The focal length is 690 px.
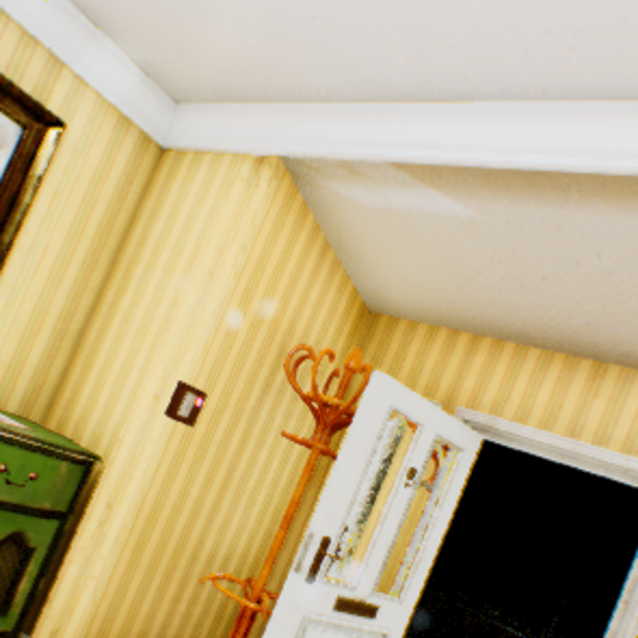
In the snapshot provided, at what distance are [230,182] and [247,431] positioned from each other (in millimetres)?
1527

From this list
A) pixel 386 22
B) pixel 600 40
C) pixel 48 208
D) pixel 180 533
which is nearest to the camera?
pixel 600 40

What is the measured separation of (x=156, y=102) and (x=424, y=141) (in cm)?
174

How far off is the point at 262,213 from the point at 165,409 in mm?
1276

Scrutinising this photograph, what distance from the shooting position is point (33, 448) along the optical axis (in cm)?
304

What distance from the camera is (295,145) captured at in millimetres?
3682

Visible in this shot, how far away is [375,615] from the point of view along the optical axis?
3.90 meters

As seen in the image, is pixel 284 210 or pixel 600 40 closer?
pixel 600 40

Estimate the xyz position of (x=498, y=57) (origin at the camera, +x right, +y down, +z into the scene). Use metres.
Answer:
(0.65, -0.93, 2.77)

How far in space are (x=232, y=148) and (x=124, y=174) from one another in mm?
701

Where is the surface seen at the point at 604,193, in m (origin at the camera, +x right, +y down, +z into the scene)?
(1.21, -0.51, 3.15)

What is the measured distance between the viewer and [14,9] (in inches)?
138

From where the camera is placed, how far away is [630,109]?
8.82 ft

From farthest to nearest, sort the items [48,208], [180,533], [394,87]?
[180,533] → [48,208] → [394,87]

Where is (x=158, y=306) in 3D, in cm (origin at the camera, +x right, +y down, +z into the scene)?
(-89, -5, 383)

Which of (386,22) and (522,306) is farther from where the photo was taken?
(522,306)

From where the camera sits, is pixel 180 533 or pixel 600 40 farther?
pixel 180 533

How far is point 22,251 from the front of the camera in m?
3.73

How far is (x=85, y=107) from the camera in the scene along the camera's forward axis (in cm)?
391

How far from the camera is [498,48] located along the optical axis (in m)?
2.72

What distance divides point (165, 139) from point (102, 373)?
146 centimetres

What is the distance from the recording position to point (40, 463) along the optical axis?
306cm

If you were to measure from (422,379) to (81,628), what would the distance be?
8.76 ft
